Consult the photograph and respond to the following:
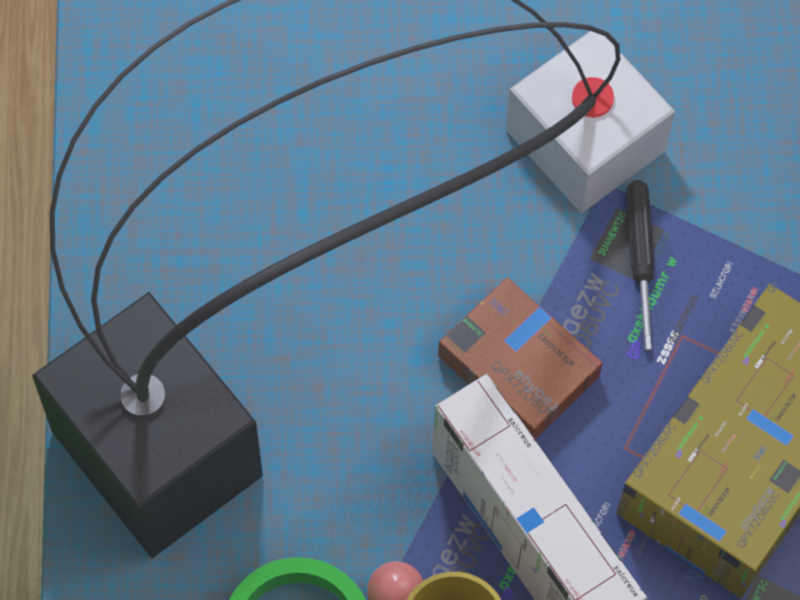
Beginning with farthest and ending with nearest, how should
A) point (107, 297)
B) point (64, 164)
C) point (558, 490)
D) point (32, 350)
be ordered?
point (32, 350)
point (107, 297)
point (558, 490)
point (64, 164)

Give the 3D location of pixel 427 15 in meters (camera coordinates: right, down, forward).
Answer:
(0.020, -0.204, 1.817)

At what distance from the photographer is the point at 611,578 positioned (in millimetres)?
1562

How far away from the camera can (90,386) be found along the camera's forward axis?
5.207 feet

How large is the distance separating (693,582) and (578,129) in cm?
31.3

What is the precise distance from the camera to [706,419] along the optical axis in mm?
1630

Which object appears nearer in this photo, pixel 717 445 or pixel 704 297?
pixel 717 445

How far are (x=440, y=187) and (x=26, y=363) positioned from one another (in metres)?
1.094

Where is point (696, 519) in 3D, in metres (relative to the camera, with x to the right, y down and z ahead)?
(0.188, 0.139, 1.604)

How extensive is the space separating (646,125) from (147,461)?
16.33 inches

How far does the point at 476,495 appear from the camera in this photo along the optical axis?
1.638 meters

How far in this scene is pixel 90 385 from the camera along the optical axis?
1587 mm

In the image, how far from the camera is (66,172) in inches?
69.56

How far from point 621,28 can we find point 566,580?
1.476 ft

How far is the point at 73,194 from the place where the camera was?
176.1 cm

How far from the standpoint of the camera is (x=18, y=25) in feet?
8.729

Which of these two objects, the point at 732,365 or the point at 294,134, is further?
the point at 294,134

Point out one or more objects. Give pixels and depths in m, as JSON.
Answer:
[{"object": "box", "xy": [729, 454], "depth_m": 1.621}]
